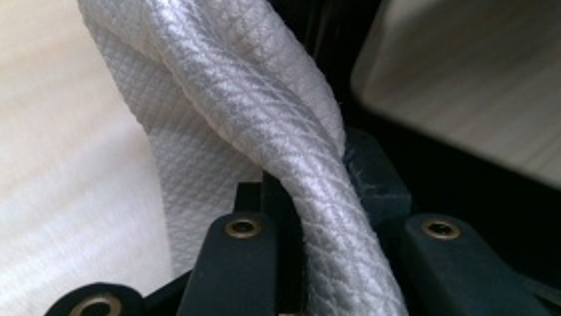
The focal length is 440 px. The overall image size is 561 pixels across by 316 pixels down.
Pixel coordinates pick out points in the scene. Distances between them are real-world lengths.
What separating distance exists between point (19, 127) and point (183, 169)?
0.241 ft

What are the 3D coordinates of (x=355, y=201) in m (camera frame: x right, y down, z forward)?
(0.013, 0.007, 0.074)

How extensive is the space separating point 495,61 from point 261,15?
0.447ft

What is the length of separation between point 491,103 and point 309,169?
13.0 cm

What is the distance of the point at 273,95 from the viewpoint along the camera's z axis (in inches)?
3.04

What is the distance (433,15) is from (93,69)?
14.5 cm

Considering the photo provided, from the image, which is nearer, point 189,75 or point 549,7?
point 189,75

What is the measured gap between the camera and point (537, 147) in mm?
166

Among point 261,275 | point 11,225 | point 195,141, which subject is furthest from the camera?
point 11,225

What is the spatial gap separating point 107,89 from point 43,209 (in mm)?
48

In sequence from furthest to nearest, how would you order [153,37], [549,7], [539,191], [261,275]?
1. [549,7]
2. [539,191]
3. [153,37]
4. [261,275]

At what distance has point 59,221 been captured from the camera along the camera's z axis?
135mm

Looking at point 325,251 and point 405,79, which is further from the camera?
point 405,79

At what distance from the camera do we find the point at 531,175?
16.0 cm

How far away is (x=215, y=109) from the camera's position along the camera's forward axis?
7.8 centimetres

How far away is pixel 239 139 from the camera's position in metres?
0.08

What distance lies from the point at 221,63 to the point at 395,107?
0.10m

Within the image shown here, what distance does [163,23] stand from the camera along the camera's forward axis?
0.263ft

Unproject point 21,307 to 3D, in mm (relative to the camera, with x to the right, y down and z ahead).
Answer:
(-74, 42, 124)

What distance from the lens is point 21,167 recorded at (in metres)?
0.14

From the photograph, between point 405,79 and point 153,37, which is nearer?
point 153,37

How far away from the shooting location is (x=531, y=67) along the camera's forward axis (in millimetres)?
184

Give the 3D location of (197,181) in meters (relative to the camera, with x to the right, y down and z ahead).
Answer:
(-0.022, 0.006, 0.113)
